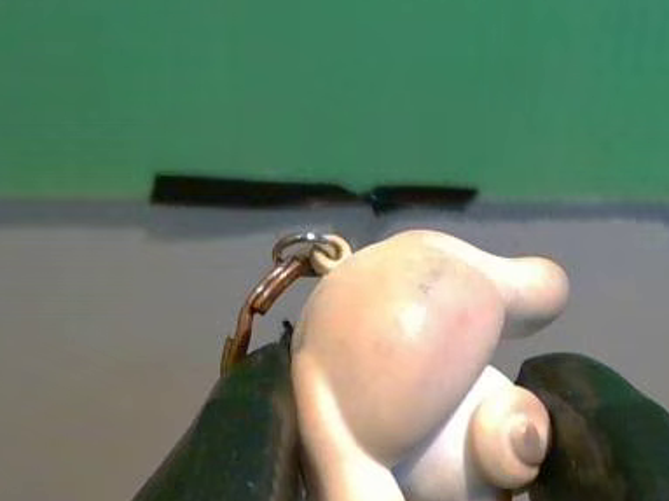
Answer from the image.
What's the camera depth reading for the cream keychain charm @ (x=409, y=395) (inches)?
3.1 inches.

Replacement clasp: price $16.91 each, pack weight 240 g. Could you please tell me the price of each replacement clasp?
It is $16.91.

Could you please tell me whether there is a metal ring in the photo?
Yes, there is.

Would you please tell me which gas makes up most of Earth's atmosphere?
Nitrogen.

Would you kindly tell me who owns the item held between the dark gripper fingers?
I'm sorry, but the photo doesn't show who owns it.

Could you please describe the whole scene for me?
Two dark gripper fingers at the bottom of the view hold a rounded, cream-coloured figure attached to a metal ring and chain. Behind it are a grey surface and a green area, with a dark strip lying along the line where they meet.

